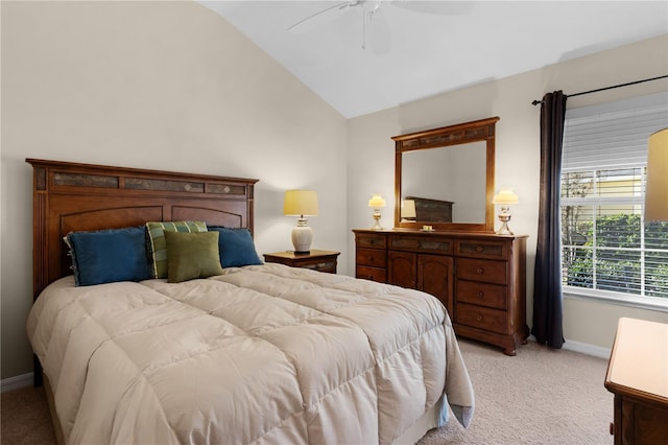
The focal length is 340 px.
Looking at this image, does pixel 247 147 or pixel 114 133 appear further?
pixel 247 147

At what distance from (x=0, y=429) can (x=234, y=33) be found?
361cm

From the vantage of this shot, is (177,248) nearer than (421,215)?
Yes

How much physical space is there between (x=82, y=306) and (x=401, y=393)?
1.57 m

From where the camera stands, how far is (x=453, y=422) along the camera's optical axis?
196 cm

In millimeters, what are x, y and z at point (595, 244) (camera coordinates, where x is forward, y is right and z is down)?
(2988, 2286, 196)

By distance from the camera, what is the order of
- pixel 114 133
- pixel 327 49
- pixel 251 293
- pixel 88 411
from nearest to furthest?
pixel 88 411, pixel 251 293, pixel 114 133, pixel 327 49

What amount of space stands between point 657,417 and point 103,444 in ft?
4.84

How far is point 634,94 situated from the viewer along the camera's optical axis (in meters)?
2.71

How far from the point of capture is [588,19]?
2621 millimetres

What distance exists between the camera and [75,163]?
8.28 ft

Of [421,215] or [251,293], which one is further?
[421,215]

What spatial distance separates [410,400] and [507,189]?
2.50m

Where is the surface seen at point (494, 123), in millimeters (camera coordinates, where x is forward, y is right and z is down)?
(3406, 1597, -983)

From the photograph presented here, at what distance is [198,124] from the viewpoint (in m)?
3.30

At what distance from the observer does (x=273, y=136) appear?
12.9 ft

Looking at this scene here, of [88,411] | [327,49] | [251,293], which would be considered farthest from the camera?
[327,49]

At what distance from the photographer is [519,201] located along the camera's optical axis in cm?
332

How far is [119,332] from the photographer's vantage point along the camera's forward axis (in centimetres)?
132

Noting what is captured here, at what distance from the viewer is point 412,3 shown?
215 centimetres

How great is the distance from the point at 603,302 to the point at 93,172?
14.0 feet

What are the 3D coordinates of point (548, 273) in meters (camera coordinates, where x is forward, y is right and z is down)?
(2.99, 1.87, 0.44)

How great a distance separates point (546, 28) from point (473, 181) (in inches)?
55.9
